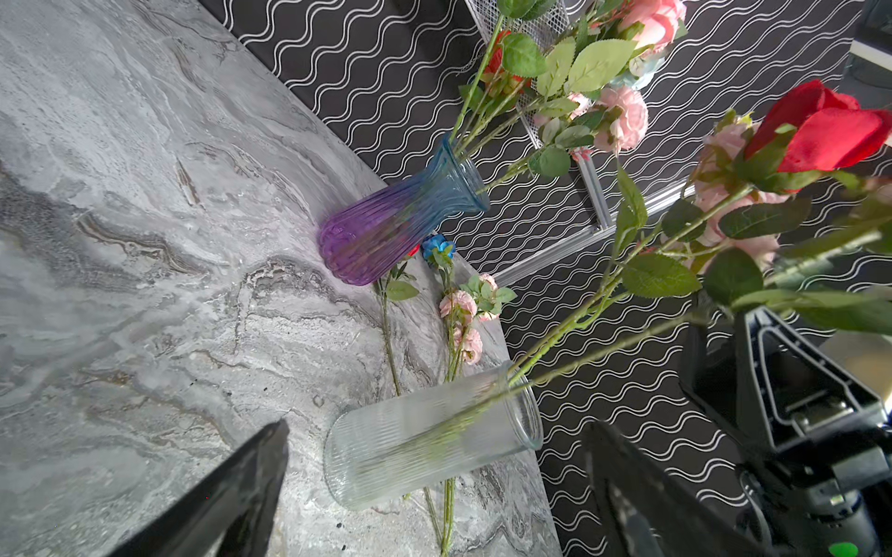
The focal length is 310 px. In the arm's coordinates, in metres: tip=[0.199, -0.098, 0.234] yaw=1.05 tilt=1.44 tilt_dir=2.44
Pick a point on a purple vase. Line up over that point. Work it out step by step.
Purple vase: at (367, 236)
Where the gripper would land: (103, 551)
Error right in the image: about 0.056 m
Error up in the image: about 0.286 m
Image right, in the arm's axes = (cos(yaw), sin(yaw)) = (cos(1.05), sin(1.05)) = (0.498, 0.867)
Image up, in the arm's axes = (-sin(yaw), cos(yaw)) = (-0.867, 0.498)
Move = error right * image right + error up * image up = 0.056 * (0.498, 0.867) + 0.286 * (-0.867, 0.498) = (-0.220, 0.191) m
Target = tip + move = (0.199, -0.098) + (-0.220, 0.191) = (-0.021, 0.093) m
Distance to move = sqrt((-0.220)^2 + 0.191^2) = 0.291 m
Lined up before the move (within 0.02 m)? 0.291 >= 0.02, so no
